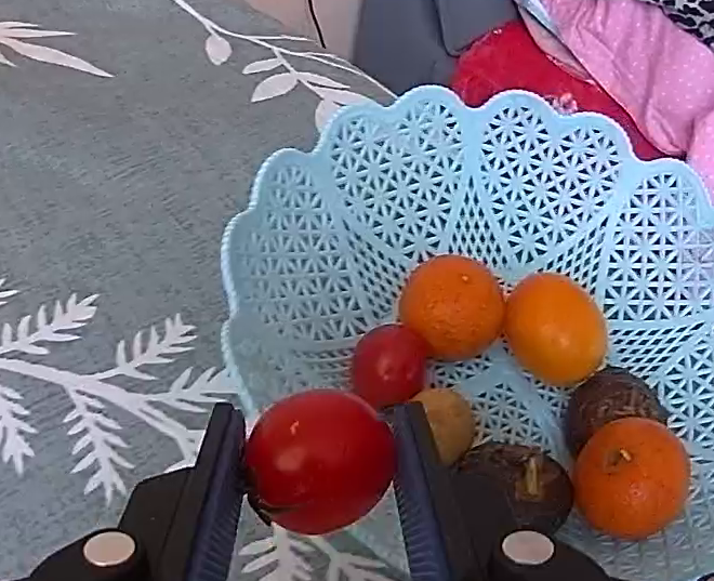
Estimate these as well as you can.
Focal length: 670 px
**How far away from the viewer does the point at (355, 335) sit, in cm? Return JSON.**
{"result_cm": 25.5}

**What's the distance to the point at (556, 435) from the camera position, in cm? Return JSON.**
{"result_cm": 23.9}

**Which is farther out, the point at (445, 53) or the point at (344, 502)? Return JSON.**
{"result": "point at (445, 53)"}

